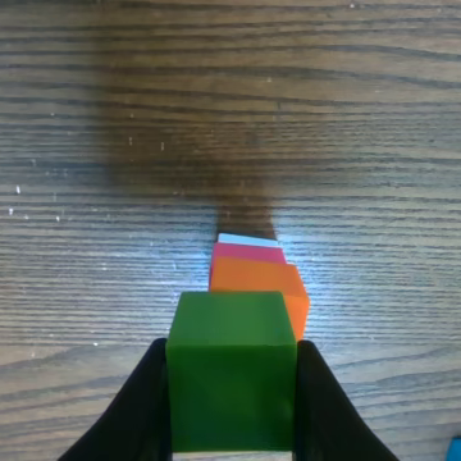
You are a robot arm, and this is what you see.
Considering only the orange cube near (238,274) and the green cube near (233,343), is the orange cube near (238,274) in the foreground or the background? the background
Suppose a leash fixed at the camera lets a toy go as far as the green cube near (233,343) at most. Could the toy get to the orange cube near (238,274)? no
